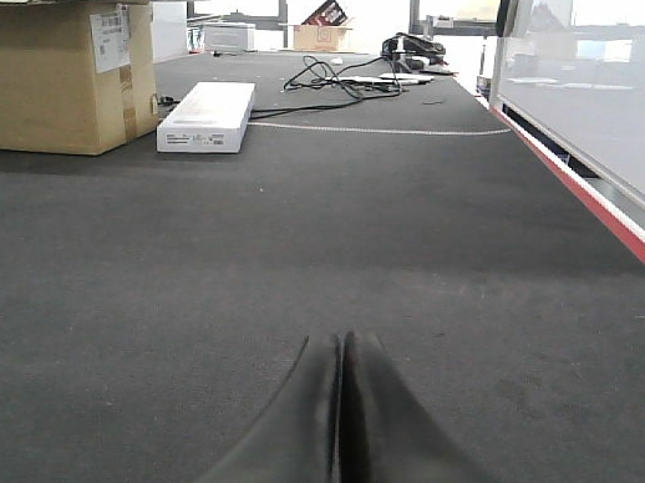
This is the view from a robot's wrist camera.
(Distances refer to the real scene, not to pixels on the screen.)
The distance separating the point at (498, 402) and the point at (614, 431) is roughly 7 cm.
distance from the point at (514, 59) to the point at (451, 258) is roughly 105 cm
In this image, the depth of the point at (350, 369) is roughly 10 cm.
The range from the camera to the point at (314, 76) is 215 cm.
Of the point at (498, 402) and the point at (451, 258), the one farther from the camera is the point at (451, 258).
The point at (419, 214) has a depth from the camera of 79 cm.
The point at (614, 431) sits 40 cm from the camera.
